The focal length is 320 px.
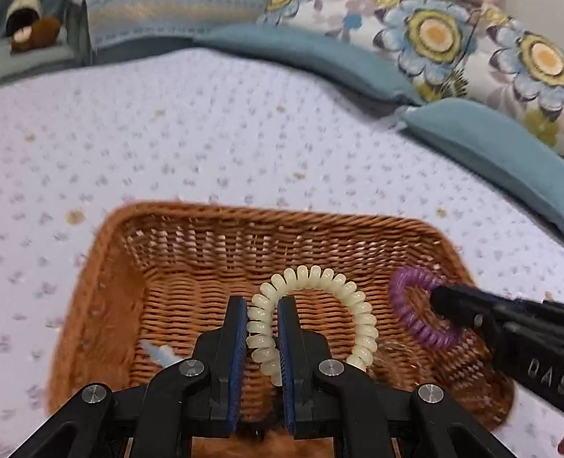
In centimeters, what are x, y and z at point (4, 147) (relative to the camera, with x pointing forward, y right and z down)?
(32.7, -40.5, -11.8)

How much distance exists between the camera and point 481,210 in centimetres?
46.4

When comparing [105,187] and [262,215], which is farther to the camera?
[105,187]

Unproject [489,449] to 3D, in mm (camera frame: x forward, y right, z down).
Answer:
(47, 47, 49)

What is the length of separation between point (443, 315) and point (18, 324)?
0.961 ft

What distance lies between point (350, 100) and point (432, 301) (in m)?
0.597

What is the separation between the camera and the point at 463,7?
2.156 feet

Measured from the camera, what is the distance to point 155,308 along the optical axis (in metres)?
0.225

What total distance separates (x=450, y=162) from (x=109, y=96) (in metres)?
0.680

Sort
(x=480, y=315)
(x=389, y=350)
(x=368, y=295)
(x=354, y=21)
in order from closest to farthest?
(x=480, y=315), (x=389, y=350), (x=368, y=295), (x=354, y=21)

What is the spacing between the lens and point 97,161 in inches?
13.81

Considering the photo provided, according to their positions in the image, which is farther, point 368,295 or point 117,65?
point 117,65

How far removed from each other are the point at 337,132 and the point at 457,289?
45.2 cm

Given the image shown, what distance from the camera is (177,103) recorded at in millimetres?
530

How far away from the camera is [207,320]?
227 millimetres

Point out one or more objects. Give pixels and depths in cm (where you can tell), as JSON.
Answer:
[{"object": "cream spiral bracelet", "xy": [318, 314]}, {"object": "brown wicker basket", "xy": [220, 231], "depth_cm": 24.5}, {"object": "lilac flowered bedspread", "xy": [12, 158], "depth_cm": 31.6}]

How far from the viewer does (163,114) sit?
1.603 feet

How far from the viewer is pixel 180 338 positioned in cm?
21.0
